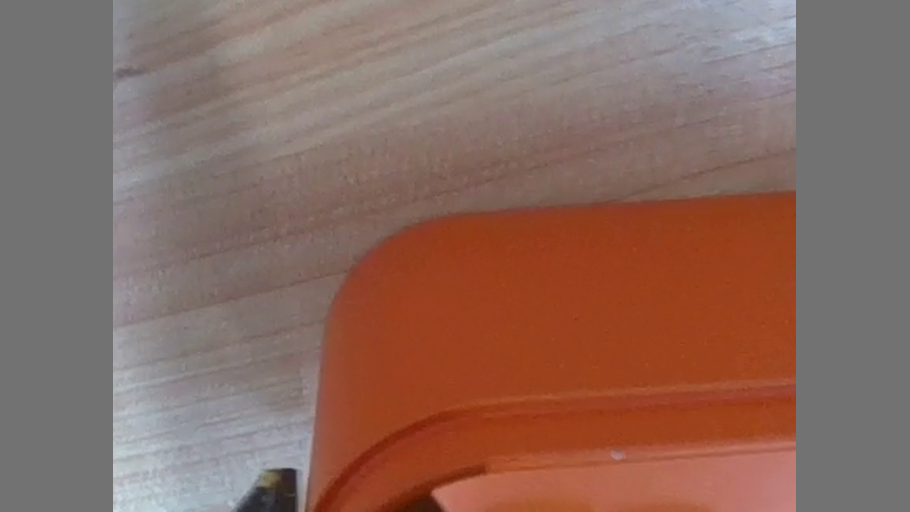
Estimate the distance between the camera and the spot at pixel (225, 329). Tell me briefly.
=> 15.4 centimetres from the camera.
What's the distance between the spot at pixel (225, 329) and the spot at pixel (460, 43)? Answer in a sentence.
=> They're about 5.5 centimetres apart.
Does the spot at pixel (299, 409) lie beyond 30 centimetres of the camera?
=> nope
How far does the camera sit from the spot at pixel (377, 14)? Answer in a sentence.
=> I'd estimate 13.8 centimetres.
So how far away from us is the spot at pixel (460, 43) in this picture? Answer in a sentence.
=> That's 14.1 centimetres.
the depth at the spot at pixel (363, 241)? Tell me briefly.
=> Approximately 15.0 centimetres.
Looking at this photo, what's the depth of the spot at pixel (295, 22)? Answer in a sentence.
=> It's 13.8 centimetres away.
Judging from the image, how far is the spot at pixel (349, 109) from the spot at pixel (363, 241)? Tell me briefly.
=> Estimated: 1.9 centimetres.
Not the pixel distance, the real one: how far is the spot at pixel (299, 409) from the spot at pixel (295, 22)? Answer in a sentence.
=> The distance is about 6.0 centimetres.
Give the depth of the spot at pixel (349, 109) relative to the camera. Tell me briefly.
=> Around 14.3 centimetres.
